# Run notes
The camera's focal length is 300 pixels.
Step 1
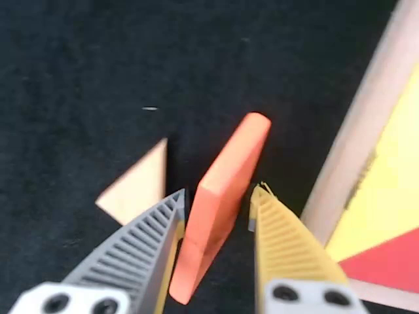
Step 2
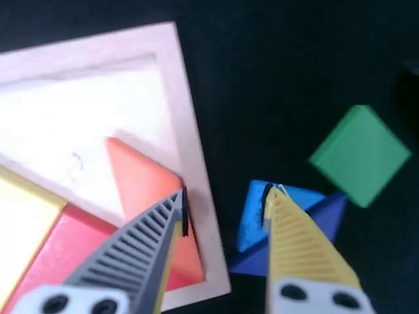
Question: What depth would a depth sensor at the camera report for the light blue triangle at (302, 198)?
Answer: 13.7 centimetres

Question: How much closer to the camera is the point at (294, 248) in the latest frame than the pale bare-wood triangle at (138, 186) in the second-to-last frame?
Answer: 2.2 centimetres

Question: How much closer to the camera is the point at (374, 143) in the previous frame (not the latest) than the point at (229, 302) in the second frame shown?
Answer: 3.6 centimetres

